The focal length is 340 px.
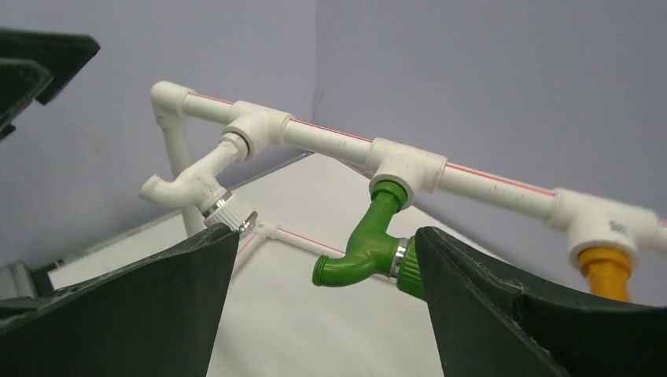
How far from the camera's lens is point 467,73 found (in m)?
0.625

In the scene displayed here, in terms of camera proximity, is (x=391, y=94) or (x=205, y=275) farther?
(x=391, y=94)

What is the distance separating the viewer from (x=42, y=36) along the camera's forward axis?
0.860 feet

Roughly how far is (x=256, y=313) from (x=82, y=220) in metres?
0.431

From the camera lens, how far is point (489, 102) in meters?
0.618

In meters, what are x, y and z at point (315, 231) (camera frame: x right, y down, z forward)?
(-0.033, 0.098, 0.756)

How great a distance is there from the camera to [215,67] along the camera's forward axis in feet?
2.433

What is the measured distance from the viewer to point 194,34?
26.55 inches

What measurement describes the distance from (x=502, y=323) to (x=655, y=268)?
2.195 ft

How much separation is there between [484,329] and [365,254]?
13.4cm

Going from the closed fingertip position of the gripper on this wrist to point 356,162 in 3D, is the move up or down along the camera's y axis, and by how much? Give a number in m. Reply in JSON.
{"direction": "up", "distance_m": 0.040}

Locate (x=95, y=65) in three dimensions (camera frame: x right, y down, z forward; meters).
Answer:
(-0.410, -0.212, 0.585)

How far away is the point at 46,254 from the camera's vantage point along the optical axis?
682 millimetres

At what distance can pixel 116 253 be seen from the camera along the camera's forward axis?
66.9 centimetres

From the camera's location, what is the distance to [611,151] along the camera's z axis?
1.676 feet

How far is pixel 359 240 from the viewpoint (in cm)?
22.6

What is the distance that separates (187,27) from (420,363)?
740 millimetres

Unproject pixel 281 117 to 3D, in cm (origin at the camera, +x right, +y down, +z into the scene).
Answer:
(-4.6, -6.6, 32.1)

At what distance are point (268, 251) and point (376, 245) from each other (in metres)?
0.513

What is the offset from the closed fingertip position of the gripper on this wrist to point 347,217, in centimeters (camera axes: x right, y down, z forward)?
(4.1, 5.3, 65.1)

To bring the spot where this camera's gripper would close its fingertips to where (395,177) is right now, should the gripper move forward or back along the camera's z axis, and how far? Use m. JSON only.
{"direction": "forward", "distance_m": 0.112}

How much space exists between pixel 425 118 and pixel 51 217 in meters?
0.784

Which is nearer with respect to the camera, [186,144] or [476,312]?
[476,312]

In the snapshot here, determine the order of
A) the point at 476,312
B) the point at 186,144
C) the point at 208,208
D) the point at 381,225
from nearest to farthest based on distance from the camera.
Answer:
the point at 476,312, the point at 381,225, the point at 208,208, the point at 186,144

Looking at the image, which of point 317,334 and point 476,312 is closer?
point 476,312

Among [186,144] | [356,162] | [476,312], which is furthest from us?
[186,144]

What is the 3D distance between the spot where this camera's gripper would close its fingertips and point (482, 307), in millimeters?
77
